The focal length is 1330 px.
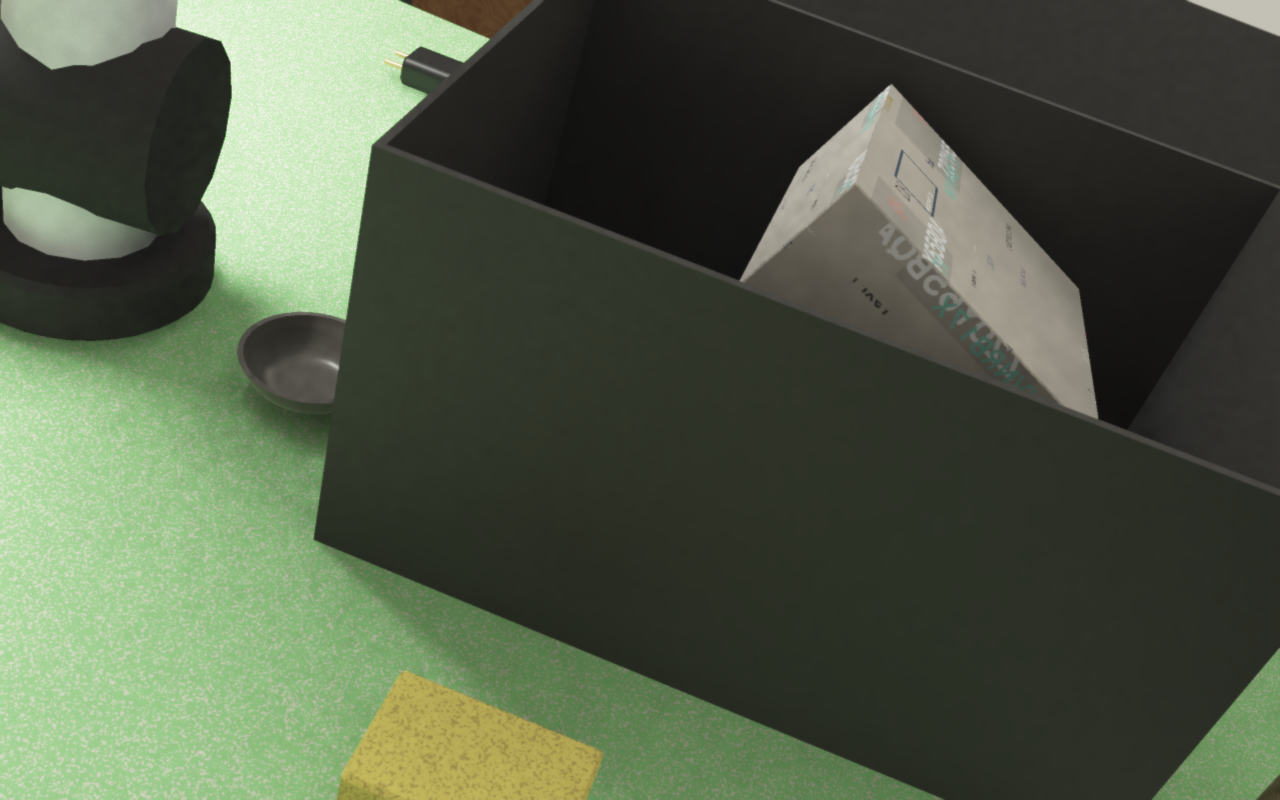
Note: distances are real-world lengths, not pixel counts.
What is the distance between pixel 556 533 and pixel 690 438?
0.089 meters

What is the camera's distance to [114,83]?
64.4cm

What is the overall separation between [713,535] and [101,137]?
0.355 meters

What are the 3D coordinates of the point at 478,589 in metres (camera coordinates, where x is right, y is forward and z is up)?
(-0.077, 0.632, -0.090)

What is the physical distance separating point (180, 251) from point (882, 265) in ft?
1.302

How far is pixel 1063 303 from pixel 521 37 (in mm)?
312

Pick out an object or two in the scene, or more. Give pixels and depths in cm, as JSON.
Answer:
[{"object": "bowl", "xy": [294, 359], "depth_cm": 73.7}, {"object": "charger", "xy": [424, 68], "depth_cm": 100.6}]

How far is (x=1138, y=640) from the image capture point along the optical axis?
54.0 centimetres

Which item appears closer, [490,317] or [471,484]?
[490,317]

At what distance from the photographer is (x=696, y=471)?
0.556 metres

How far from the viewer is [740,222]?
2.691 feet

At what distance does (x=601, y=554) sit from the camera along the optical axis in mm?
597

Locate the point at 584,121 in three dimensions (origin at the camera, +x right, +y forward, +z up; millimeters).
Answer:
(-34, 812, 170)

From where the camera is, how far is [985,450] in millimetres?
511

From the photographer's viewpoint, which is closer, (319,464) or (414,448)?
(414,448)

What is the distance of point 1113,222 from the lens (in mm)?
754

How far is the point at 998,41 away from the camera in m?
3.981

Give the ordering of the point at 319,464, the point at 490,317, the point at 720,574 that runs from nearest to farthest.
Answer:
the point at 490,317 < the point at 720,574 < the point at 319,464
